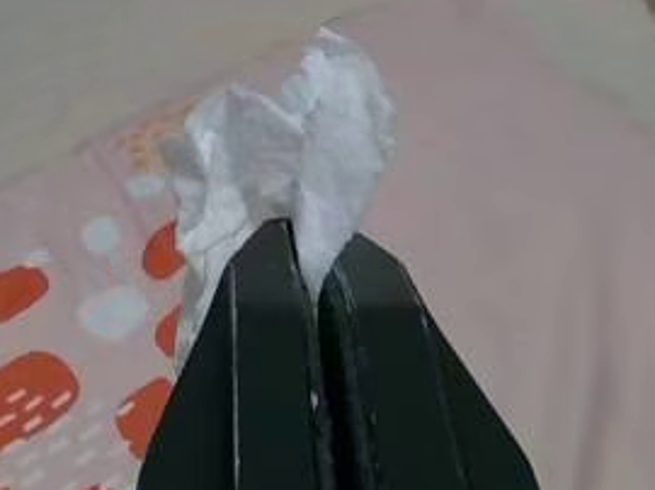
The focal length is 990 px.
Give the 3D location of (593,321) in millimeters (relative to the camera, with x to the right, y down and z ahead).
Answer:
(113, 32, 445)

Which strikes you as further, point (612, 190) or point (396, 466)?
point (612, 190)

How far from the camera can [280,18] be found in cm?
78.6

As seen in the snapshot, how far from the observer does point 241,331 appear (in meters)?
0.087

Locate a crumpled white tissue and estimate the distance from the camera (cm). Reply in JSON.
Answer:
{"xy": [289, 146], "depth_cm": 11.4}

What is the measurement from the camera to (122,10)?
0.790m

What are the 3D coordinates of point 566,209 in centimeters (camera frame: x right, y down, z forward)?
(11.1, -1.7, 47.8)

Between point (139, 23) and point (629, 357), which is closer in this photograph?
point (629, 357)

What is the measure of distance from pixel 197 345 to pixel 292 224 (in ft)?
0.076

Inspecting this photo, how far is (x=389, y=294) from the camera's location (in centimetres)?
9.0

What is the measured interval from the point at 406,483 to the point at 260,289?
0.025 meters

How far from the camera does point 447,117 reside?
513 mm

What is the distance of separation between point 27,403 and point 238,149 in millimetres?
293

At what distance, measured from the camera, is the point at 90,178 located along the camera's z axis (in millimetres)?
461

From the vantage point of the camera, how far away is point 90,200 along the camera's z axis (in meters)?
0.451

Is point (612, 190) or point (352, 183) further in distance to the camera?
point (612, 190)

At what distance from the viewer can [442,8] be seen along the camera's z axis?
2.047ft
